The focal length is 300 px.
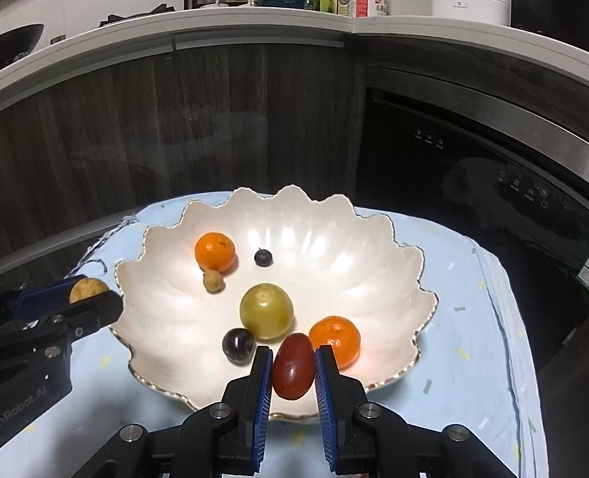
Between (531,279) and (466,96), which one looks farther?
(466,96)

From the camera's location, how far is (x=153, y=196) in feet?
1.865

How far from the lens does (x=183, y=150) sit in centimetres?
54.8

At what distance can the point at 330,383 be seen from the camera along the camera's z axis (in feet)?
0.280

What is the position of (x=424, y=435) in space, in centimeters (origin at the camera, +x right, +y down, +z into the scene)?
(3.5, 5.0, 6.0)

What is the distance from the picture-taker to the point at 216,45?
45.9 centimetres

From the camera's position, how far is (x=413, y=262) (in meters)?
0.261

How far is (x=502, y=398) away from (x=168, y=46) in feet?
2.246

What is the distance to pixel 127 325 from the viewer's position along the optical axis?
206 mm

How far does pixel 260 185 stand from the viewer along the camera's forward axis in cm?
67.1

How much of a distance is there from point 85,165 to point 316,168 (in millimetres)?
517

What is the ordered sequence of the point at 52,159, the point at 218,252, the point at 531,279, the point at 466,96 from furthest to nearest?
the point at 52,159, the point at 466,96, the point at 531,279, the point at 218,252

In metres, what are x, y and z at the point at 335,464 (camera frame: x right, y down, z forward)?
(0.010, 0.053, 0.055)

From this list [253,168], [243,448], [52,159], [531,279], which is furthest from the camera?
[253,168]

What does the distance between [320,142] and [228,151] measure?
0.218m

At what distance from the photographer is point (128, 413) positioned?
0.615ft

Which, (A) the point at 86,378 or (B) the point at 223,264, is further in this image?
(B) the point at 223,264

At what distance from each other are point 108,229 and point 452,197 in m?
0.684

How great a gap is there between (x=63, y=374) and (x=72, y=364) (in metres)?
0.211

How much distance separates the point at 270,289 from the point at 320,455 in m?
0.140

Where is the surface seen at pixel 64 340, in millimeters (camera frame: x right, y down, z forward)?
(-95, 38, 90)

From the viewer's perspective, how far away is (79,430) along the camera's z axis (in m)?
0.163

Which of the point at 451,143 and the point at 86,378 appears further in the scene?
the point at 451,143
